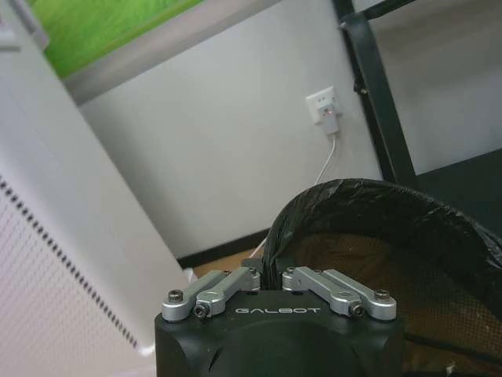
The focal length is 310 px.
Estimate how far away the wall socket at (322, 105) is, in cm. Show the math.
Physical size ≈ 8.2 cm
Edges: (309, 111), (336, 100)
Apparent size = sqrt((336 - 309)^2 + (111 - 100)^2) = 29 px
Depth = focal length * physical size / apparent size = 310 * 8.2 / 29 = 87.7 cm
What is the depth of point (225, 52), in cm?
85.7
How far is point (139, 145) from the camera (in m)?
0.99
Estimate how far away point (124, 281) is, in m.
0.68
